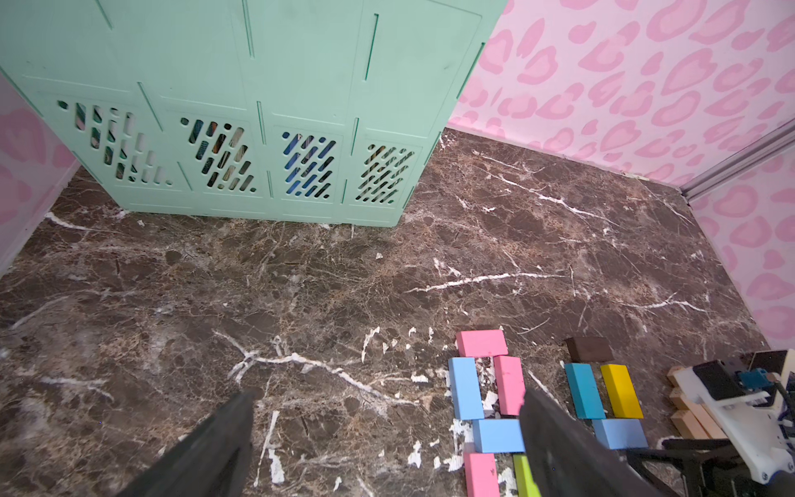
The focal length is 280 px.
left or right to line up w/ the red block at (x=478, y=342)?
right
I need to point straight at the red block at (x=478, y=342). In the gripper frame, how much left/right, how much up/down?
right: 0.111 m and down: 0.164 m
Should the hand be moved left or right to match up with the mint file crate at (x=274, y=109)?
left
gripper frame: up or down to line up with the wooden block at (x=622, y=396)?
down
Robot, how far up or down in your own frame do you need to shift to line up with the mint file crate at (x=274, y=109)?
up: 0.080 m
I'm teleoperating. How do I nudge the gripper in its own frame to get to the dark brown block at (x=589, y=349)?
right: 0.282 m, down: 0.206 m and forward: 0.225 m
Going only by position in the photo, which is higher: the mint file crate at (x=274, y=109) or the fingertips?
the mint file crate at (x=274, y=109)
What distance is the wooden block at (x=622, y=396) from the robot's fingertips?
~0.424 m
